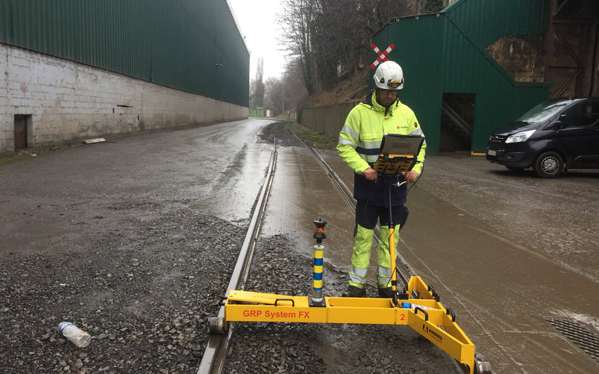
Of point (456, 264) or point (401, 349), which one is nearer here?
point (401, 349)

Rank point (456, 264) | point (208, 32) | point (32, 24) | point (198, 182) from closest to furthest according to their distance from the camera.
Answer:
point (456, 264) → point (198, 182) → point (32, 24) → point (208, 32)

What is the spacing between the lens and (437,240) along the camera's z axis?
5.97m

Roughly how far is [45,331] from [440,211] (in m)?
6.19

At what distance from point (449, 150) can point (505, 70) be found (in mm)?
3842

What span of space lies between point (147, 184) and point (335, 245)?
16.9ft

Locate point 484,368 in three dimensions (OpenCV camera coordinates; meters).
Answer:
(1.15, 1.13, 2.79)

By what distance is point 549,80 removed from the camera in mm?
19000

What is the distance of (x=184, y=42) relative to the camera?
34.2 m

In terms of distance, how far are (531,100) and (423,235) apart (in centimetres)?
1353

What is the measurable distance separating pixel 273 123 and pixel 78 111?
36.9m

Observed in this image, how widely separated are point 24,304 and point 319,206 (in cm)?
497

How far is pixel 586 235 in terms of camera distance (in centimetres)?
643

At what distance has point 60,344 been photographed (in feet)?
10.2

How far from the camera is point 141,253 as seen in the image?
16.6 ft

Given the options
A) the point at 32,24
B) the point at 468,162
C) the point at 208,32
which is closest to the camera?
the point at 32,24

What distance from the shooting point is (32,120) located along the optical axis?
13.4m

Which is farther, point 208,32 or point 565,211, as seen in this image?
point 208,32

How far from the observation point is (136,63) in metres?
23.3

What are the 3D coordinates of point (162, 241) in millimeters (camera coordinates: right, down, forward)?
(-1688, 669, 5547)

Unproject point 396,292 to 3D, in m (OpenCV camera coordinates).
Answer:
(0.76, 0.82, 3.51)

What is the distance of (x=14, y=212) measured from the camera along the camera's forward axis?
21.7 ft

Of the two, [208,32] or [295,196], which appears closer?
[295,196]
